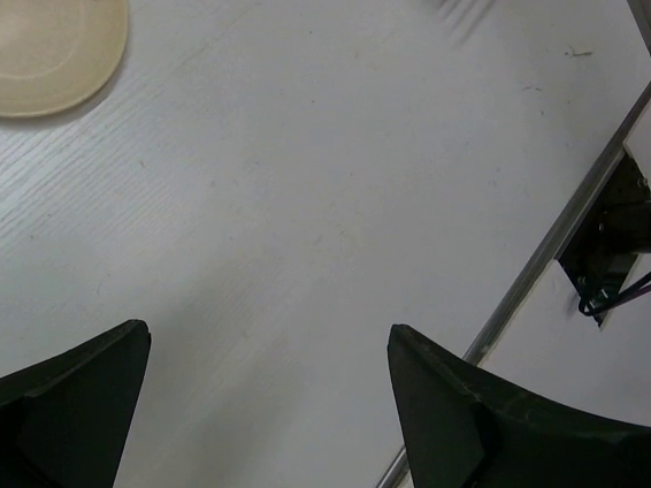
Query: How big is the gap between the gripper tips and the tan plate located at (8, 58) (inches)?
Result: 10.8 inches
